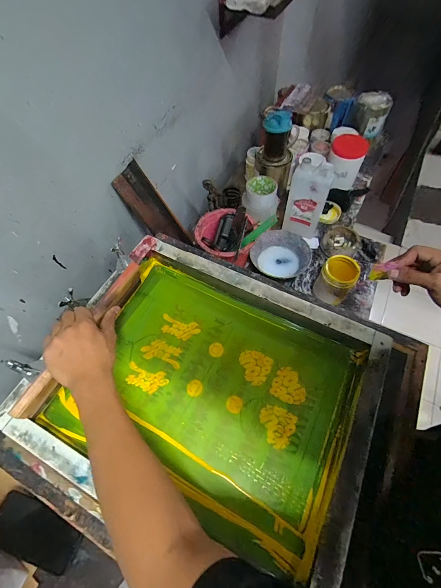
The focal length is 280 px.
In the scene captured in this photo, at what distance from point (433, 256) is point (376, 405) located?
236 millimetres

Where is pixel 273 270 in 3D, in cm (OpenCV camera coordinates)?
(14.5, -6.5, 76.9)

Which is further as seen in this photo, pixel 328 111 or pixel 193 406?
pixel 328 111

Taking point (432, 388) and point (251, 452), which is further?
point (432, 388)

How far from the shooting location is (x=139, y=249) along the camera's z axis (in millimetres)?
577

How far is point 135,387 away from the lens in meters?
0.479

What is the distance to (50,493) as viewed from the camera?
41.0cm

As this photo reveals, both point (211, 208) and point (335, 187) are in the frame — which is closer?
point (211, 208)

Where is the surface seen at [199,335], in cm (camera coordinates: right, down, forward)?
(-3.9, 7.8, 52.9)

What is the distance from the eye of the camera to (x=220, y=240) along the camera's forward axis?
0.696 meters

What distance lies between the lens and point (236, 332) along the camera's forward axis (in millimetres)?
531

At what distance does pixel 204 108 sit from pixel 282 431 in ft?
3.465

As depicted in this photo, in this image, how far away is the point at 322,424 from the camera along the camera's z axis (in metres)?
0.444

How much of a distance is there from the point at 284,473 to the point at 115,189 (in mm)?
629

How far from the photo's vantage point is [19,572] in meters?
0.468

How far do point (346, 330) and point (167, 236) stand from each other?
42.2 cm

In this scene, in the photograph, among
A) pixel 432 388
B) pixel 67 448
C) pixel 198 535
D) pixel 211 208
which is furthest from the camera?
pixel 432 388

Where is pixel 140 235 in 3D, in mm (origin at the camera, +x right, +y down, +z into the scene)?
(-207, -151, 732)

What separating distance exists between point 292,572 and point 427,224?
6.455ft

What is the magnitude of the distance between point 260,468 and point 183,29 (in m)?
1.093

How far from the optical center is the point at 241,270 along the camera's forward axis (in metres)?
0.603

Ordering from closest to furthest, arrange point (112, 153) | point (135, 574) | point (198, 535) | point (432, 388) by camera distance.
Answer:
1. point (135, 574)
2. point (198, 535)
3. point (112, 153)
4. point (432, 388)

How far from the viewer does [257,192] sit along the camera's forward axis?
2.653 feet
